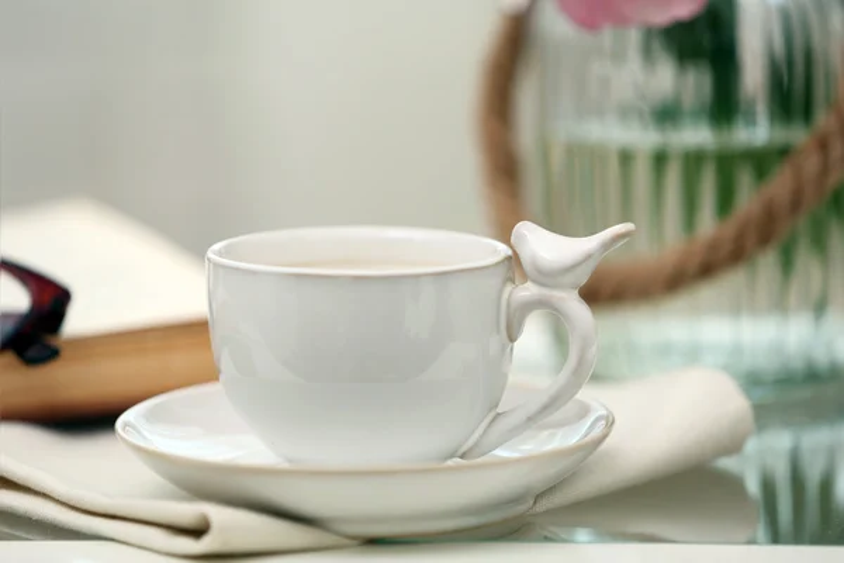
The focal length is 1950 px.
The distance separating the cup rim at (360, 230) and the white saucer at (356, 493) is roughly twelve centimetres.
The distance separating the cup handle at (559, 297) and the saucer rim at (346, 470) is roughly nine centimetres.
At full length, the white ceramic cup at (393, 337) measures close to eleven centimetres.
